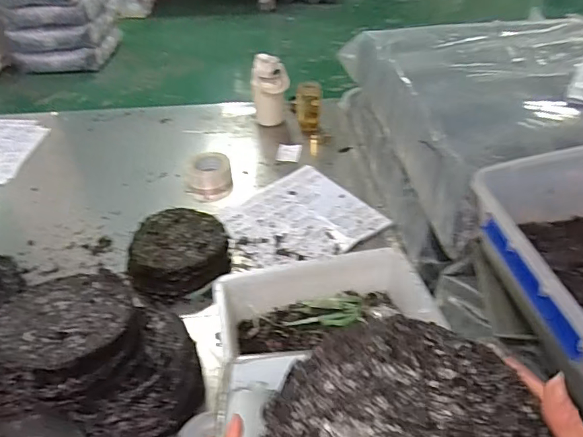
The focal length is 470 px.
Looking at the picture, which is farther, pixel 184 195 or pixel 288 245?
pixel 184 195

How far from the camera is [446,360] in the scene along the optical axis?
38.7cm

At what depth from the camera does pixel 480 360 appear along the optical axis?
1.259ft

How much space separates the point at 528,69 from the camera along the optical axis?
1.072 metres

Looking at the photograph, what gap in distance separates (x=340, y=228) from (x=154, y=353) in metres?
0.516

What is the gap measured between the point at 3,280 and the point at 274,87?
36.28 inches

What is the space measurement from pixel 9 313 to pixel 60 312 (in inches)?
2.80

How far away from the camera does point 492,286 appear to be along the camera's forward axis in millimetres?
712

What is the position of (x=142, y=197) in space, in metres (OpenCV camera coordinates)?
(-0.391, -0.056, 1.239)

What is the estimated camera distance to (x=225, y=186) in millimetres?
1290

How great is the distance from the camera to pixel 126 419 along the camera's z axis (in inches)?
27.87

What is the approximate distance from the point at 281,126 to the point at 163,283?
2.515ft

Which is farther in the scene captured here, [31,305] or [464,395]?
[31,305]

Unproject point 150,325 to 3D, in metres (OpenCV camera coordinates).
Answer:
(-0.247, 0.188, 0.831)

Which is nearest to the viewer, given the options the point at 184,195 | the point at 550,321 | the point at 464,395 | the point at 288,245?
the point at 464,395

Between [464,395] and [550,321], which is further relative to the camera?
[550,321]

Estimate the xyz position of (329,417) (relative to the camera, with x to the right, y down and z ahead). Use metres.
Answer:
(0.031, 0.162, 0.383)

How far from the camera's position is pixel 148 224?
1036mm

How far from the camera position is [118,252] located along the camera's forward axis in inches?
42.56

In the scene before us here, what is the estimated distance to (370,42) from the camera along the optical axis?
128.5 cm

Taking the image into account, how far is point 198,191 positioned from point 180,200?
0.057m

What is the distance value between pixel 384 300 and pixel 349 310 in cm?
8.9

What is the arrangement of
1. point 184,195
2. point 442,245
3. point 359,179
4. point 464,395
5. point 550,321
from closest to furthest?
1. point 464,395
2. point 550,321
3. point 442,245
4. point 184,195
5. point 359,179
